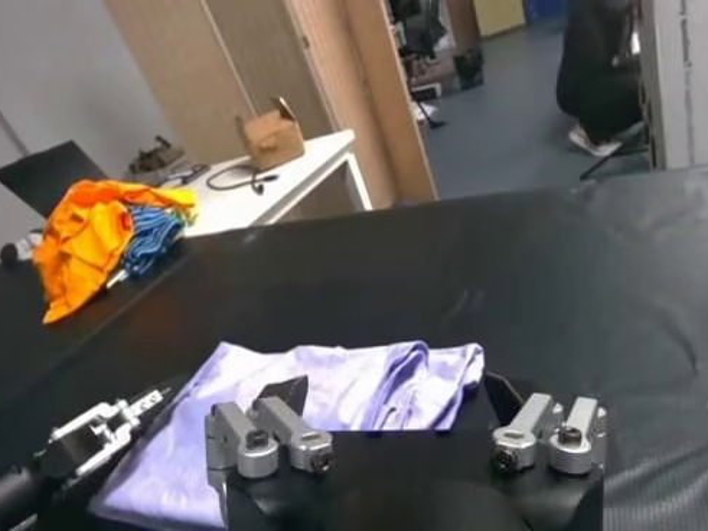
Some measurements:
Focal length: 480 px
How far is the point at (133, 228) from the point at (339, 345)? Give it in meters.
=> Roughly 0.65 m.
what's the gap in depth from the folded shirt located at (330, 390) to the point at (235, 68)
Give it in meters.
=> About 2.00 m.
For this image, determine the depth of the point at (133, 228). Give it in meters.
=> About 0.96 m from the camera.
